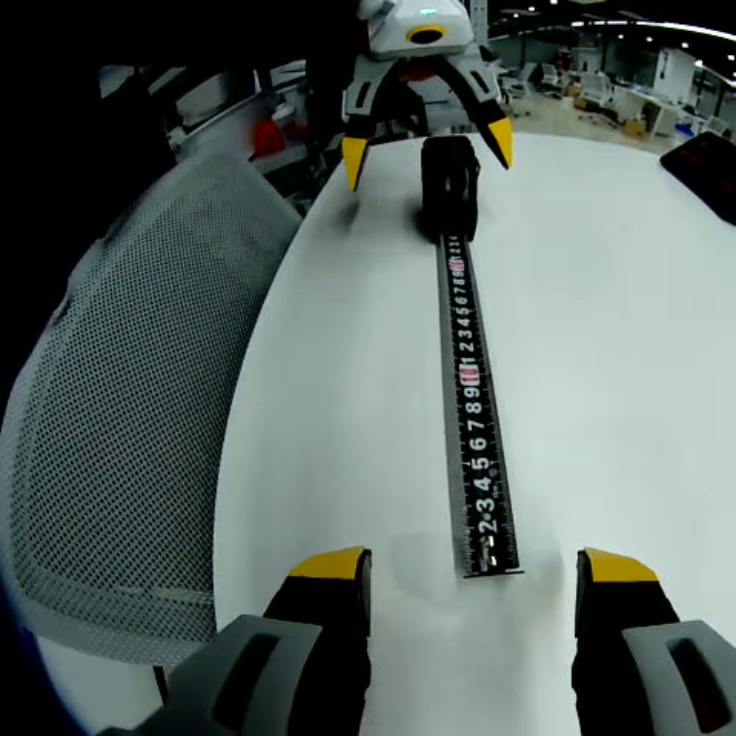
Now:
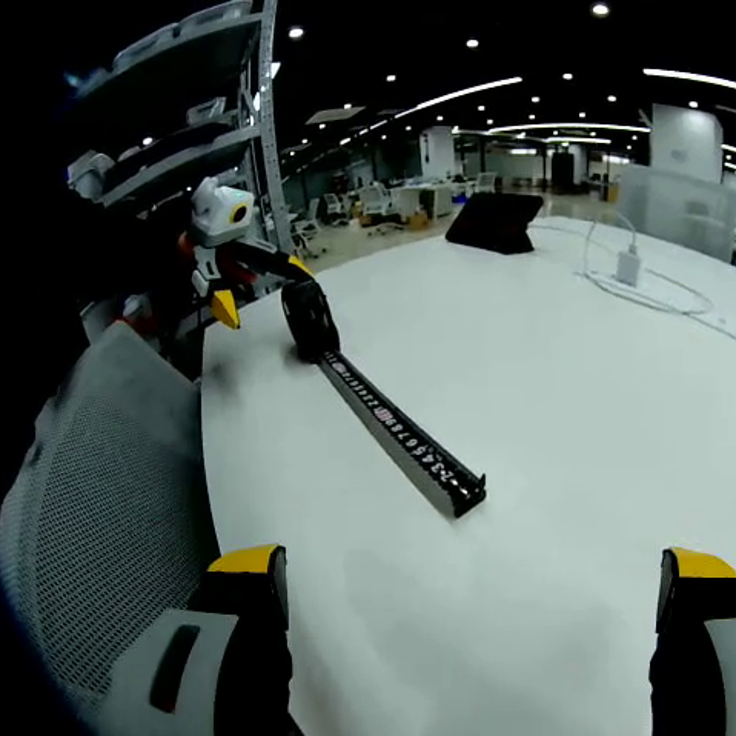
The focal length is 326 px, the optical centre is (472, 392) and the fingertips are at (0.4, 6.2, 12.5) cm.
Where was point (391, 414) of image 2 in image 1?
[477, 375]
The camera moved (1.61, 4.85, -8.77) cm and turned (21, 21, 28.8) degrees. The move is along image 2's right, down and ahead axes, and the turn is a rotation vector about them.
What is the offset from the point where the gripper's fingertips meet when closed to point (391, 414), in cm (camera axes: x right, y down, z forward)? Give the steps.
In image 1: (477, 375)
Lens distortion: small
Corrected for the turn = (477, 375) rotated by (-21, -21, -28.8) degrees = (376, 529)
Shift in y = 529 - 414 = 115 px
Pixels from centre = 529 - 392 = 137 px
Depth = (focal length * move down - pixels from centre * move ahead) / shift = (326 * 4.85 - 137 * (-8.77)) / 115 = (1581.1 - (-1201.49)) / 115 = 2782.59 / 115 = 24.2 cm
Right of the camera ≈ -6.2 cm
Down from the camera ≈ 1.7 cm
From the fingertips = (right, down, depth) - fingertips = (-6.2, 1.7, 24.2) - (0.4, 6.2, 12.5) = (-6.6, -4.5, 11.7) cm
Is that point where the fingertips would close? no
